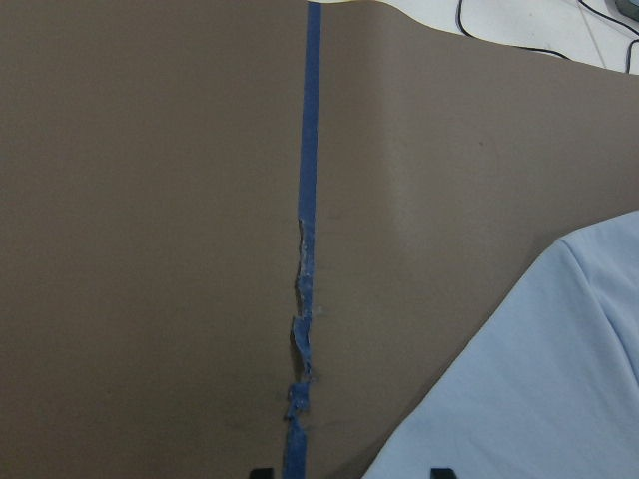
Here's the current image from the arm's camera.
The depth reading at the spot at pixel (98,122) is 26 cm.
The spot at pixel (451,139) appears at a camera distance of 32 cm.
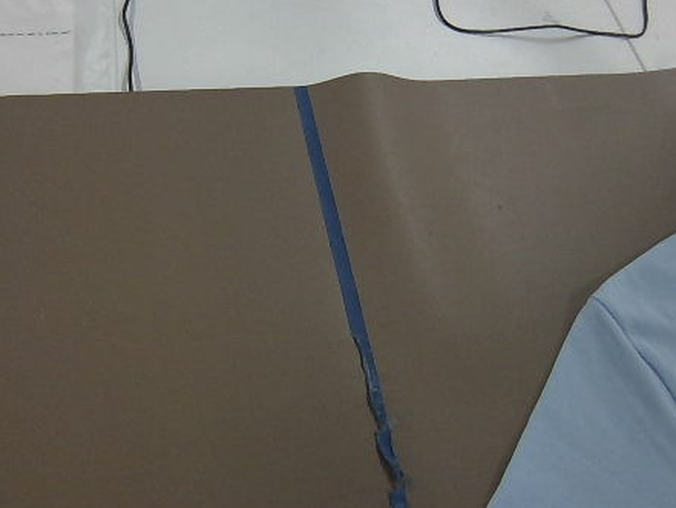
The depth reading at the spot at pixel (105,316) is 40 cm.
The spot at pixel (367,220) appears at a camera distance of 47 cm.
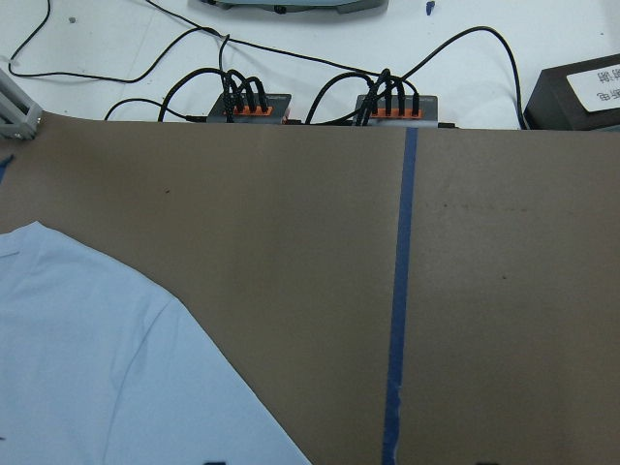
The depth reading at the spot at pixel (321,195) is 39 cm.
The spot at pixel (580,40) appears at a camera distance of 55 cm.
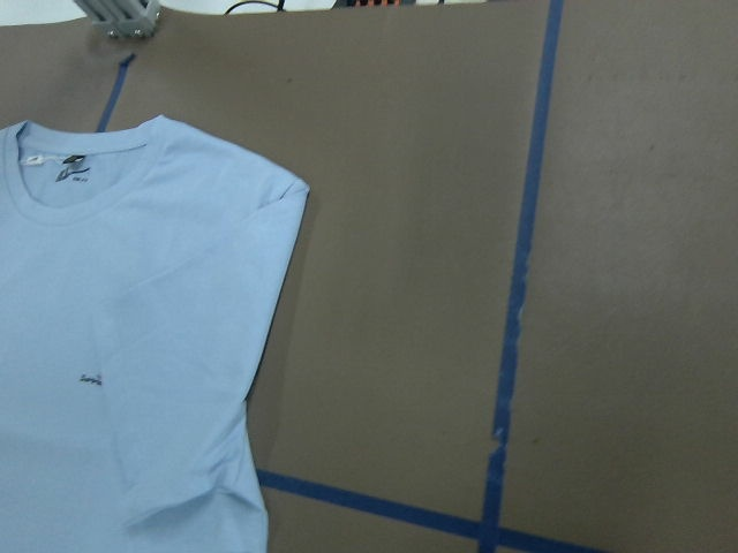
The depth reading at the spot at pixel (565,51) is 41 cm.
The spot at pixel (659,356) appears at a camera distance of 32 cm.
